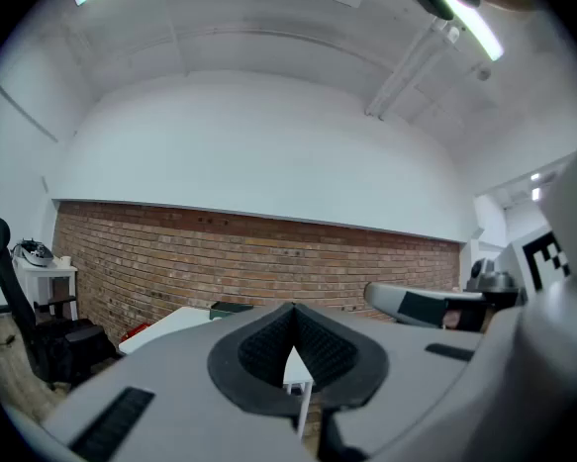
Tell me the distance between the surface at (x=315, y=100) and the surface at (x=307, y=298). Give it in mm. No need to be exact. Digits only.

1849

Is the surface at (x=240, y=174) nearer to the camera than the surface at (x=408, y=273), or the other way round?

surface at (x=240, y=174)

Based on this photo, what's the distance between the surface at (x=232, y=287) and the surface at (x=240, y=174)? Give it in mm. No need to be exact. Digits only.

772

